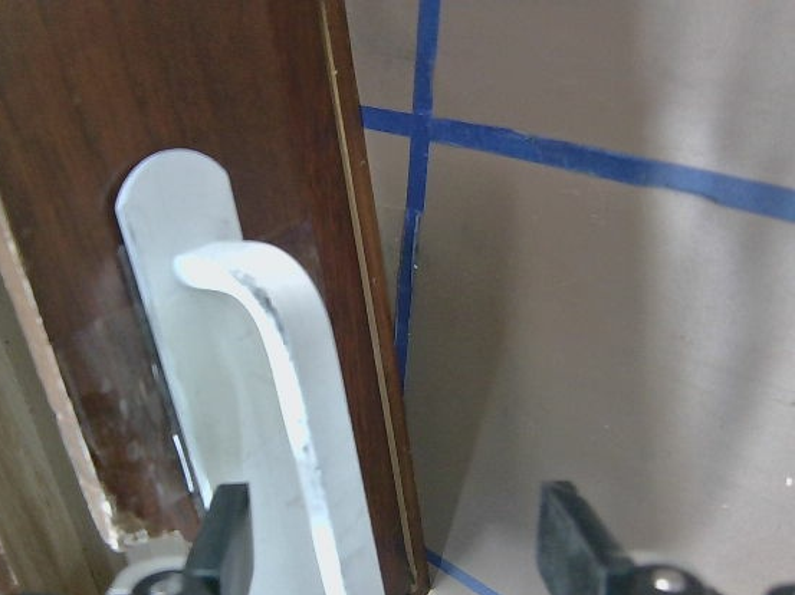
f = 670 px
Aiming the tool tip at the handle near (285, 417) without moving forward requires 2.4 cm to the left and 2.6 cm up.
